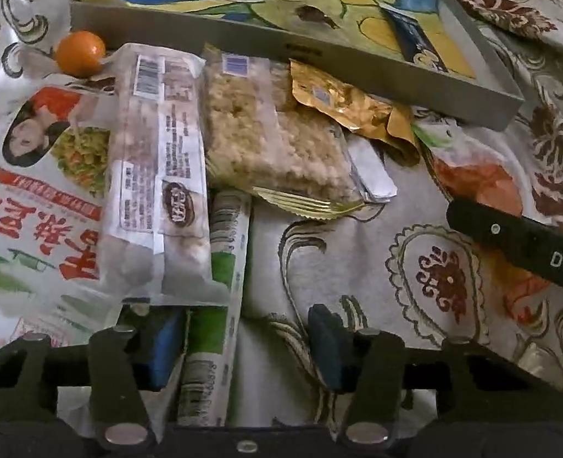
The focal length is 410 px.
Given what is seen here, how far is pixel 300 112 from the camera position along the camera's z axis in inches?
8.60

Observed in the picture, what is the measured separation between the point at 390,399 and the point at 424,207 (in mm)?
178

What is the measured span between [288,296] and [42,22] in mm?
271

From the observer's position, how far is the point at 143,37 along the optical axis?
244mm

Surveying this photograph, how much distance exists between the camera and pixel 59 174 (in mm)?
166

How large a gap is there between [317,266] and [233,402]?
7.1 cm

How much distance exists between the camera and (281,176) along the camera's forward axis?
191 millimetres

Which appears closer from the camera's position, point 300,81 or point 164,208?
point 164,208

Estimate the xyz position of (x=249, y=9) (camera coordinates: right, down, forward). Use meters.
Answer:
(-0.026, -0.195, 0.329)

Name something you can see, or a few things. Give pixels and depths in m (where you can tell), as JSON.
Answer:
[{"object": "clear nut bar packet", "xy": [155, 166]}, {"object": "small orange fruit", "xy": [80, 54], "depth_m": 0.226}, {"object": "gold packet", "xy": [346, 101], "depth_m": 0.240}, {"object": "rice crisp bar", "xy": [275, 134], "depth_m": 0.202}]

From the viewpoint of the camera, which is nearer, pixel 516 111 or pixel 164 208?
pixel 164 208

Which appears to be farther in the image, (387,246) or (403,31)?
(403,31)

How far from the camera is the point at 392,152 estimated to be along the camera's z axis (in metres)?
0.249

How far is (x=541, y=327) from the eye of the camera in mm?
202

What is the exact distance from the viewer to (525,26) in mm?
339

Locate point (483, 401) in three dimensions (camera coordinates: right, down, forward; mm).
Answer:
(39, 33, 66)

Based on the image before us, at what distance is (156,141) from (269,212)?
0.202ft

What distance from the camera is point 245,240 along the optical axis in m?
0.178
